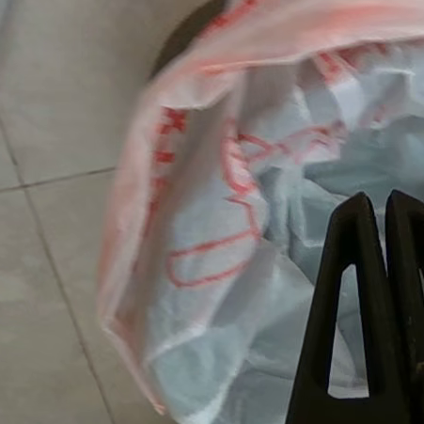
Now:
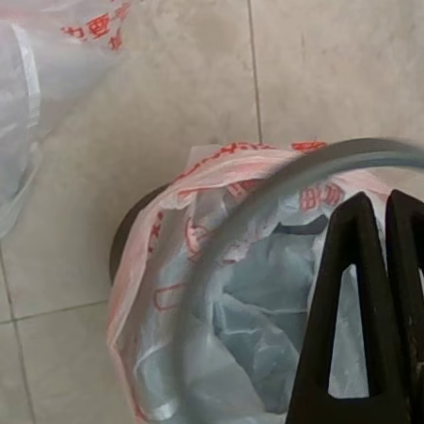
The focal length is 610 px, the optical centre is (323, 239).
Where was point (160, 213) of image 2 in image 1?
[168, 116]
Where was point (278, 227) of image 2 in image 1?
[405, 119]
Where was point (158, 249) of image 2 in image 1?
[169, 180]
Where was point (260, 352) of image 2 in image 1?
hidden
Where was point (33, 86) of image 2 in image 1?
out of view
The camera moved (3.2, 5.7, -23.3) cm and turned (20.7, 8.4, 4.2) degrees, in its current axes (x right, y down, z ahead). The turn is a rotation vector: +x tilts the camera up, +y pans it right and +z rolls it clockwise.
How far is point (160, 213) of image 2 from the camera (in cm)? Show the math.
Same point in image 1: (168, 116)
Lens distortion: small
With the camera's turn undone = (168, 116) rotated by (-20.7, -8.4, -4.2) degrees = (67, 354)
Disparity in y = 354 − 213 = 141 px
Pixels from centre = 354 − 239 = 115 px
Depth = (focal length × move down − pixels from centre × move ahead) ÷ disparity = (610 × 5.7 − 115 × (-23.3)) ÷ 141 = (3477 − (-2679.5)) ÷ 141 = 6156.5 ÷ 141 = 43.7 cm
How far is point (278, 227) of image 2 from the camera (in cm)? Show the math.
Same point in image 1: (405, 119)
Lens distortion: small
With the camera's turn undone = (405, 119) rotated by (-20.7, -8.4, -4.2) degrees = (313, 340)
Disparity in y = 340 − 227 = 113 px
Pixels from centre = 340 − 239 = 101 px
Depth = (focal length × move down − pixels from centre × move ahead) ÷ disparity = (610 × 5.7 − 101 × (-23.3)) ÷ 113 = (3477 − (-2353.3)) ÷ 113 = 5830.3 ÷ 113 = 51.6 cm
